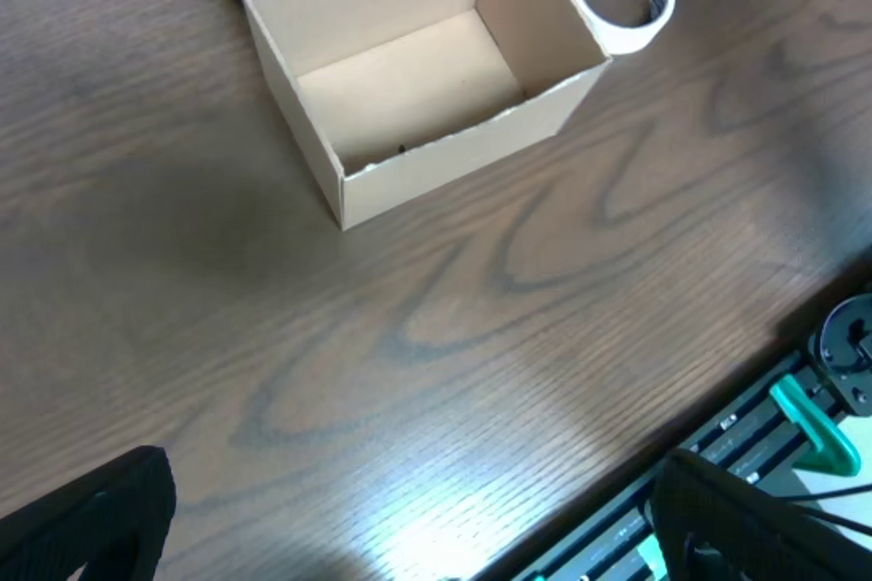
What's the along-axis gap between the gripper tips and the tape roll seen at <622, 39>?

It's 40.6 cm.

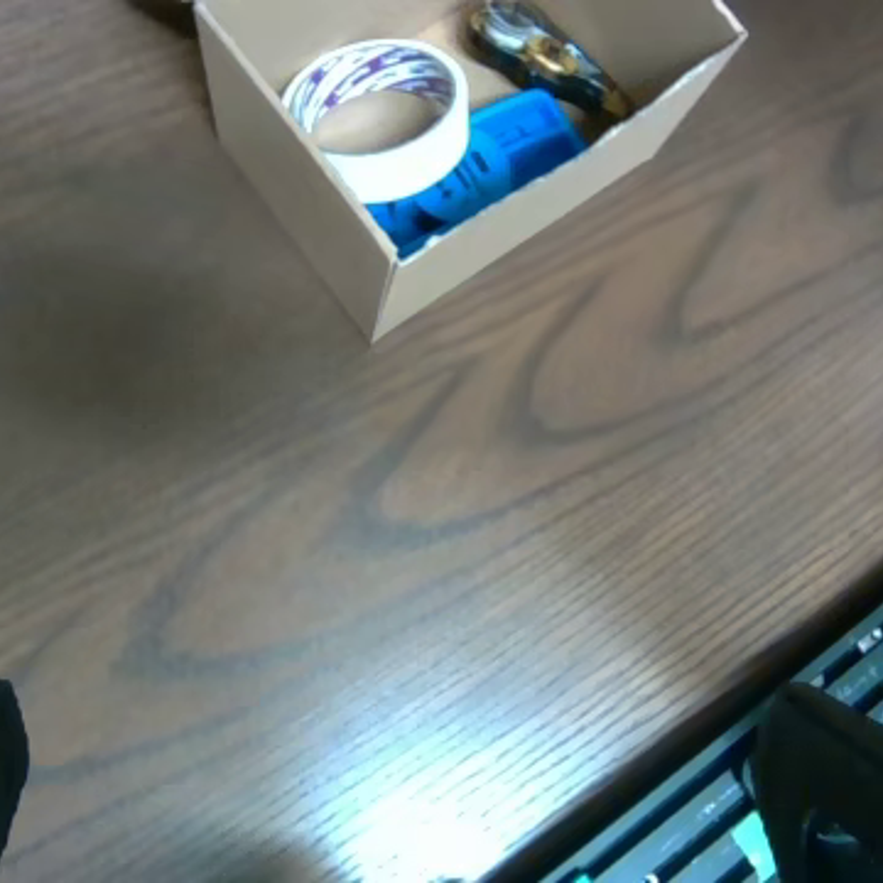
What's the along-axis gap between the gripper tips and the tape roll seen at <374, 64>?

It's 37.9 cm.

